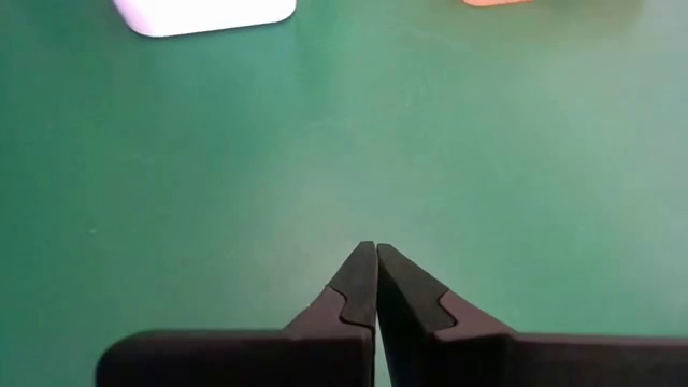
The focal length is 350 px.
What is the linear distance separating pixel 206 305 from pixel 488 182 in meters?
0.178

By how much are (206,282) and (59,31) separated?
0.215 meters

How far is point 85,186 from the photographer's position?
0.191m

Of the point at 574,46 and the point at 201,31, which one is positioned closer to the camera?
the point at 201,31

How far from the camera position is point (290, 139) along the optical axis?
0.724 feet

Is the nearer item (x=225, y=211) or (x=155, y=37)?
(x=225, y=211)

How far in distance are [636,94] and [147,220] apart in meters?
0.364

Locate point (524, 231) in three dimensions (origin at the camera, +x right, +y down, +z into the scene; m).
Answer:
(0.107, 0.022, 0.208)

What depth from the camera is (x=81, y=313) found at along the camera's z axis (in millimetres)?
162

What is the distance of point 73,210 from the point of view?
0.184 metres

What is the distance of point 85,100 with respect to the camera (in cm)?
21.7

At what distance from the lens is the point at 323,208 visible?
20.1 centimetres

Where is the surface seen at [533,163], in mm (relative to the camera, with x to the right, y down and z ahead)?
(126, -21, 232)

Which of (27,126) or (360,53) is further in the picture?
(360,53)

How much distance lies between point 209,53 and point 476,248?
0.731 ft

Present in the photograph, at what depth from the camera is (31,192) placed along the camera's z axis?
18.6 centimetres

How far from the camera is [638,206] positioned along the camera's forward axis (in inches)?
8.87

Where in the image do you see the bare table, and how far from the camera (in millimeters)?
[215,161], 207 millimeters
